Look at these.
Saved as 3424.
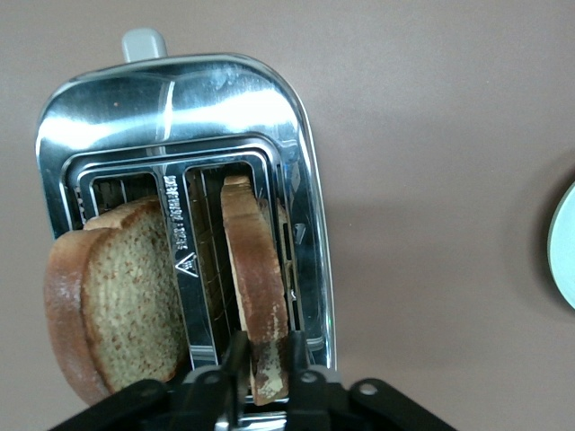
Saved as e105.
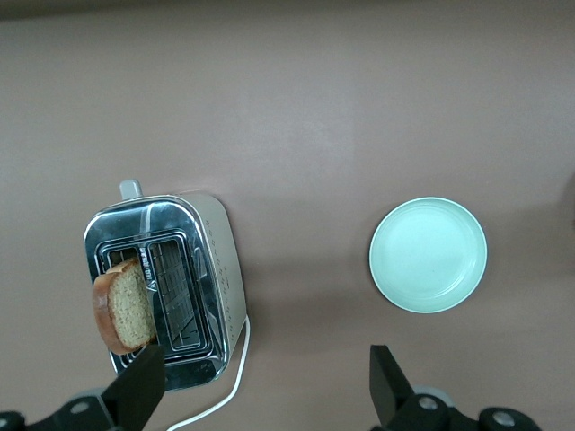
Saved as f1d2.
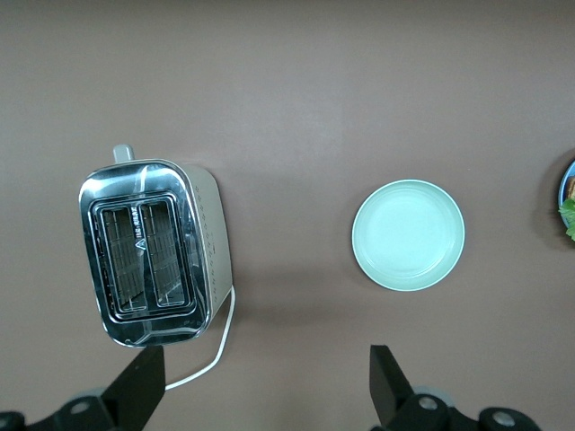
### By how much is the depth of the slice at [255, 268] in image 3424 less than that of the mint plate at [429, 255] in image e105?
45.8 centimetres.

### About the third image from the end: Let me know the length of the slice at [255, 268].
11.3 centimetres.

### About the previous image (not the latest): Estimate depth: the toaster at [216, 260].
45.1 centimetres.

